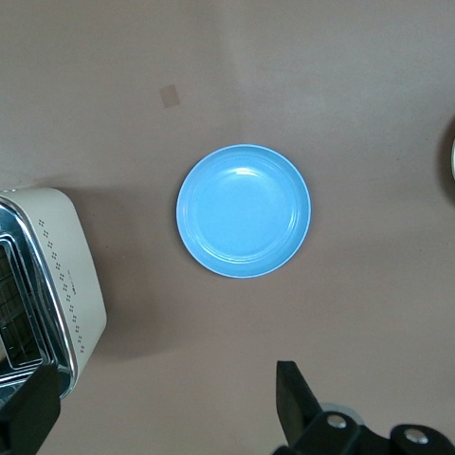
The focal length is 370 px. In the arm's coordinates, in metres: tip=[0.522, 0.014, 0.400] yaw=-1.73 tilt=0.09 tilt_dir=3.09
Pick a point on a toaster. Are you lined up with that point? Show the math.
Toaster: at (12, 242)
Where the gripper would land: (184, 227)
Error right in the picture ≈ -0.177 m
Error up in the picture ≈ 0.015 m, ignoring height (the point only appears below the landing spot because of the viewpoint)
Picture right, in the arm's axes = (cos(yaw), sin(yaw)) = (cos(-1.73), sin(-1.73)) = (-0.159, -0.987)
Picture up, in the arm's axes = (-sin(yaw), cos(yaw)) = (0.987, -0.159)
Move = error right · picture right + error up · picture up = -0.177 · (-0.159, -0.987) + 0.015 · (0.987, -0.159) = (0.043, 0.172) m
Goal = tip + move = (0.522, 0.014) + (0.043, 0.172) = (0.565, 0.186) m
Length of the move = √(0.043² + 0.172²) = 0.177 m
Lined up (within 0.02 m)? 0.177 ≥ 0.02, so no
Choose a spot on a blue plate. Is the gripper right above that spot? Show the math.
Blue plate: at (244, 201)
Where the gripper would land: (184, 227)
Error right in the picture ≈ 0.092 m
Error up in the picture ≈ 0.035 m
Picture right, in the arm's axes = (cos(yaw), sin(yaw)) = (cos(-1.73), sin(-1.73)) = (-0.159, -0.987)
Picture up, in the arm's axes = (-sin(yaw), cos(yaw)) = (0.987, -0.159)
Move = error right · picture right + error up · picture up = 0.092 · (-0.159, -0.987) + 0.035 · (0.987, -0.159) = (0.020, -0.096) m
Goal = tip + move = (0.522, 0.014) + (0.020, -0.096) = (0.542, -0.082) m
Length of the move = √(0.020² + (-0.096)²) = 0.098 m
Lined up (within 0.02 m)? 0.098 ≥ 0.02, so no
